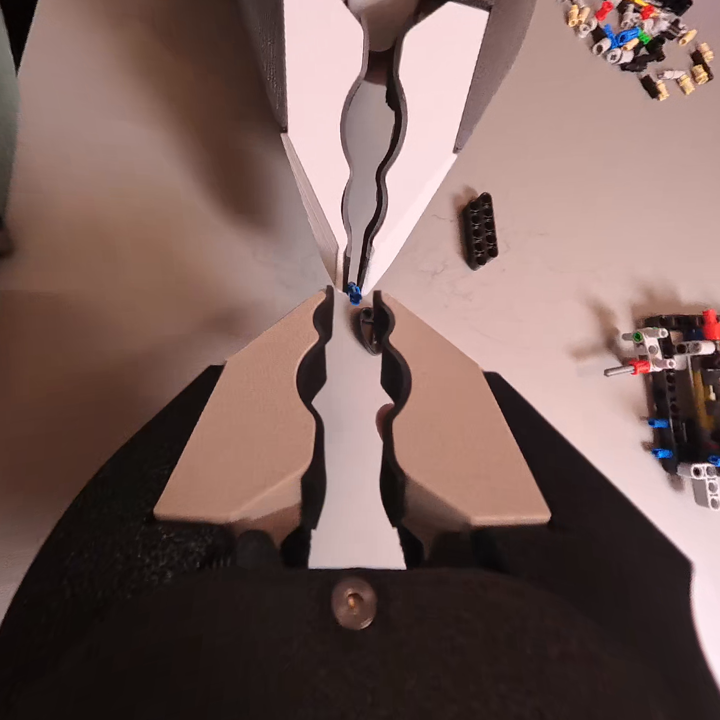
est. distance the surface at x=314, y=366 to the surface at x=230, y=719 ... 68 mm
deeper object, the surface at x=1, y=283 vs the surface at x=230, y=719 ... The surface at x=1, y=283
the surface at x=492, y=657 depth value ... 48 mm
depth to the surface at x=465, y=257 ... 218 mm
the surface at x=497, y=557 observed depth ... 62 mm
camera proximity the surface at x=314, y=366 vs the surface at x=100, y=305 ... The surface at x=314, y=366
distance between the surface at x=1, y=283 and the surface at x=100, y=305 ... 44 mm
